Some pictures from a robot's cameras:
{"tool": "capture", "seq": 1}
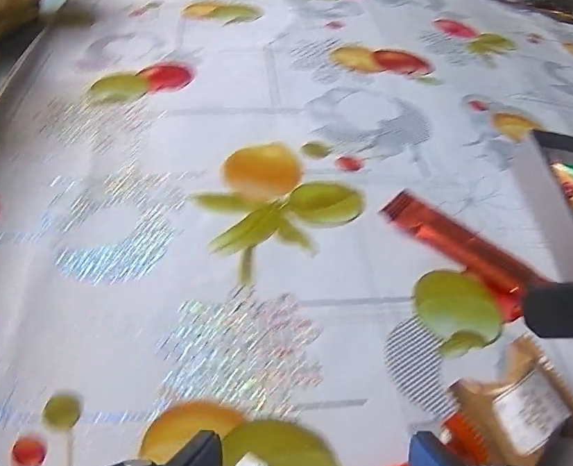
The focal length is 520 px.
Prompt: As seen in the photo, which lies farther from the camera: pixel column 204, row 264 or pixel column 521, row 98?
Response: Pixel column 521, row 98

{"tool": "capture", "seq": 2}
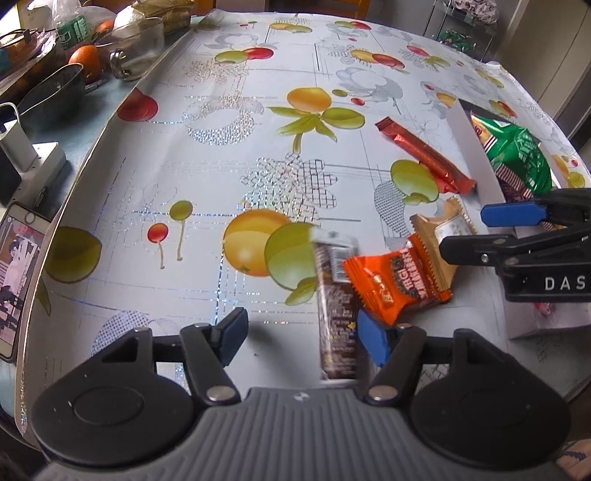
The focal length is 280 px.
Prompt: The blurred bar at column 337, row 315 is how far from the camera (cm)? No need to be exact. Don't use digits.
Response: Sixteen centimetres

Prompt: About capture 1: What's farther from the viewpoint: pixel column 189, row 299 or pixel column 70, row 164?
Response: Pixel column 70, row 164

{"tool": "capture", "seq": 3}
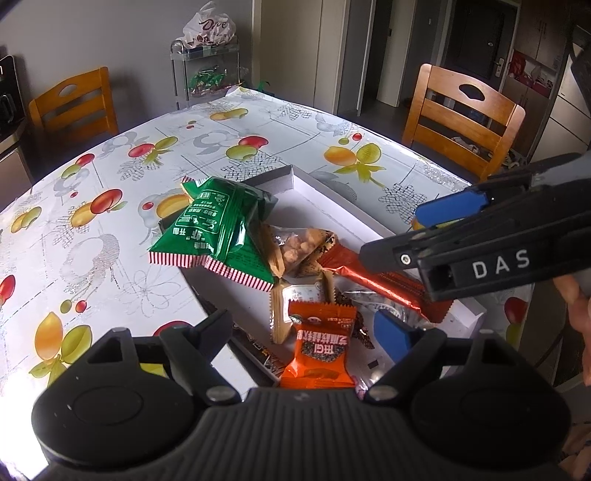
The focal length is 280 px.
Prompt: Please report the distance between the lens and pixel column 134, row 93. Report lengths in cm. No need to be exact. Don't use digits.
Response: One hundred eight centimetres

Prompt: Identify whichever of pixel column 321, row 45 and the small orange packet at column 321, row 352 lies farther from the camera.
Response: Pixel column 321, row 45

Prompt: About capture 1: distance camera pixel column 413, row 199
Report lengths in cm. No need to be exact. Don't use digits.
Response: Thirty-three centimetres

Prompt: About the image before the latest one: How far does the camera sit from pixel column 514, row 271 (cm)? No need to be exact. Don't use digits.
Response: Nine centimetres

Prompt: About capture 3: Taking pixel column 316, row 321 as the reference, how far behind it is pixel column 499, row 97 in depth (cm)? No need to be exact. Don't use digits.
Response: Forty-two centimetres

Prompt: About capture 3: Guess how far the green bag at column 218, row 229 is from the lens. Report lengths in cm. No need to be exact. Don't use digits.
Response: Twenty-three centimetres

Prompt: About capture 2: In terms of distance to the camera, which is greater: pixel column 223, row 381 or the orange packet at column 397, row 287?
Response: The orange packet at column 397, row 287

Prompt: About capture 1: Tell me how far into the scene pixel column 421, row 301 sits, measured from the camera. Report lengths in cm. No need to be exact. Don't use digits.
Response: Twenty-eight centimetres

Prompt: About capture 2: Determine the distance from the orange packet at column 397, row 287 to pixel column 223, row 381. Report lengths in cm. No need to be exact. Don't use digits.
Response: Fourteen centimetres

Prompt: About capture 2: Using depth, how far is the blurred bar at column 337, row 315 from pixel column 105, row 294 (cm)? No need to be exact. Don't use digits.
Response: Sixteen centimetres

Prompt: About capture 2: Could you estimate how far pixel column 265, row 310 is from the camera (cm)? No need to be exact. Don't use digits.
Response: Eighteen centimetres

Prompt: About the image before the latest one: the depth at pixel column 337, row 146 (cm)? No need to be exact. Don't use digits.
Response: Twenty-six centimetres

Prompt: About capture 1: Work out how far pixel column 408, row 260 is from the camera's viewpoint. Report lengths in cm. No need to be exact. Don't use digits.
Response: Thirty centimetres

